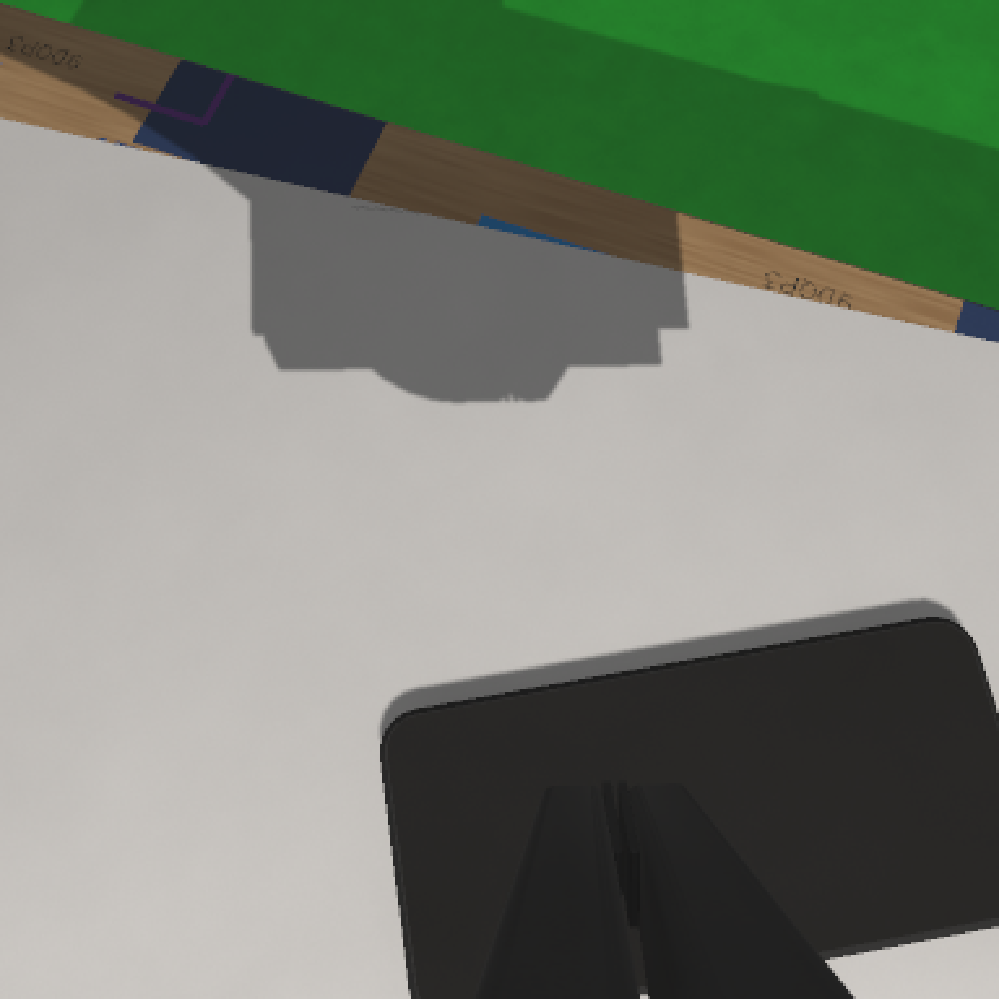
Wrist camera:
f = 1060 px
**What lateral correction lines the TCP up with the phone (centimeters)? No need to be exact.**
right by 5

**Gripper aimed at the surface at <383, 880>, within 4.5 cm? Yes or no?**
no

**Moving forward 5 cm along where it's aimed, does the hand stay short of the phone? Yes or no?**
yes

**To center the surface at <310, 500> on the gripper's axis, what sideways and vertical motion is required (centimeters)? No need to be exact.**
left by 7, then up by 1

